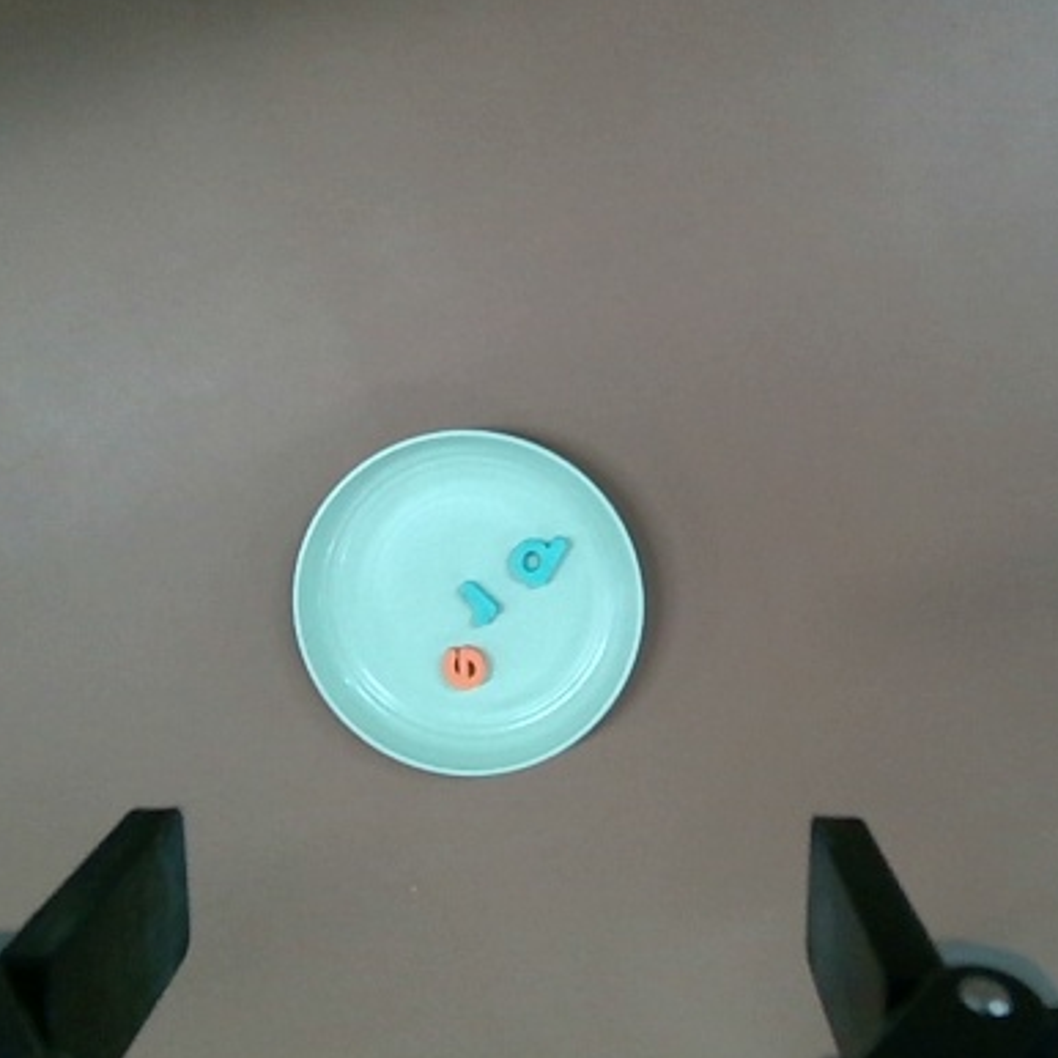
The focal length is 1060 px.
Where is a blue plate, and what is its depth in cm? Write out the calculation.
Position in the image: (434, 516)
Edges: (294, 603), (642, 603)
Apparent size = 642 - 294 = 348 px
Physical size ≈ 19.8 cm
Depth = focal length × physical size / apparent size = 1060 × 19.8 / 348 = 60.3 cm
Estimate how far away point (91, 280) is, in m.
0.618
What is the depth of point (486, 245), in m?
0.602
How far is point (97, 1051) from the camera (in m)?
0.121
